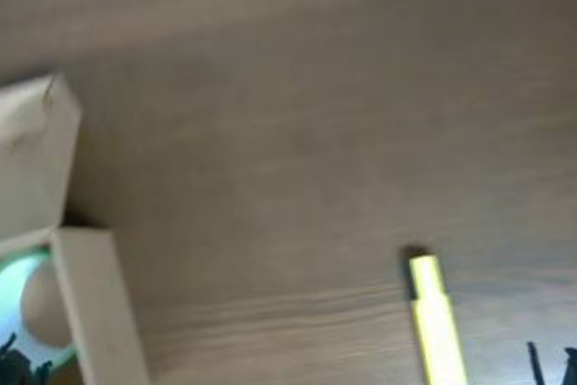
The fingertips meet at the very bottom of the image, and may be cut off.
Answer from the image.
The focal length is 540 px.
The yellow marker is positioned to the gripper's right.
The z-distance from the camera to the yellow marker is 423 mm.
